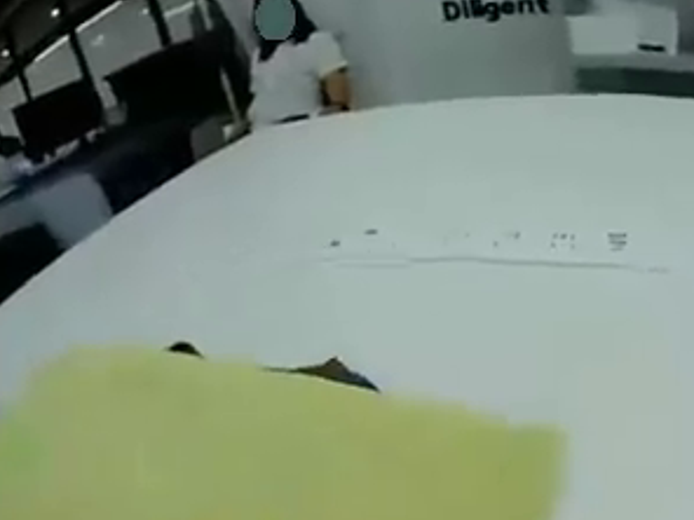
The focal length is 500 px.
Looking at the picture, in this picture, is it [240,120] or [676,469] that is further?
[240,120]

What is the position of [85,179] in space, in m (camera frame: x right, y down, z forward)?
(-1.116, -0.390, 1.923)

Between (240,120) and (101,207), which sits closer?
(101,207)

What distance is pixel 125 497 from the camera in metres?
0.211

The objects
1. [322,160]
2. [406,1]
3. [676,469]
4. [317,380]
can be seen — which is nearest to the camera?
[676,469]

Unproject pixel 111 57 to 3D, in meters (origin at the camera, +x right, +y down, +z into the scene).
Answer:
(-1.892, -1.763, 3.546)

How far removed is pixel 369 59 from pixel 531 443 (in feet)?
8.211

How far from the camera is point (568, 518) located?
15.7 centimetres

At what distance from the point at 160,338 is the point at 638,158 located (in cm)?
50.6

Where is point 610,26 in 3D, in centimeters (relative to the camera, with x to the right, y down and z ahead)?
(99.4, -93.4, 155.6)

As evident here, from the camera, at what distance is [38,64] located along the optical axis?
380.9 cm

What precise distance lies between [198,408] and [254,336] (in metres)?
0.074

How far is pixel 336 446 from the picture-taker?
0.214 meters

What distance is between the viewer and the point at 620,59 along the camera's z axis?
1543 millimetres

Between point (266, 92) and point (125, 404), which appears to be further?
point (266, 92)

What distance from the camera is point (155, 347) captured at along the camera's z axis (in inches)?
13.55

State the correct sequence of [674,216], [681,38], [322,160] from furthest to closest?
[681,38], [322,160], [674,216]

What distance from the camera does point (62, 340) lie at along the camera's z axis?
0.404m

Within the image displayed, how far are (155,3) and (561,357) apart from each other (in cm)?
390.8

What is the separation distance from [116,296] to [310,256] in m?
0.209

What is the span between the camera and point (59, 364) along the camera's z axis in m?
0.355

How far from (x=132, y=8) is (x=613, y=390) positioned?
161.80 inches

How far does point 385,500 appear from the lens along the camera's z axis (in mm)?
181
